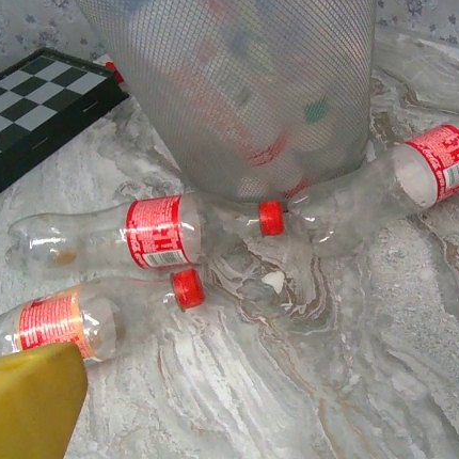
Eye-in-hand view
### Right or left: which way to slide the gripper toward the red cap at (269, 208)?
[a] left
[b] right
[a] left

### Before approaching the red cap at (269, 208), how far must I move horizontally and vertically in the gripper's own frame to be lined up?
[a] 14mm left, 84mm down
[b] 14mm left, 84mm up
[a] 14mm left, 84mm down

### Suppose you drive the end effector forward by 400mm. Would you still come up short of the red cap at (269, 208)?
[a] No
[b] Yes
[a] No

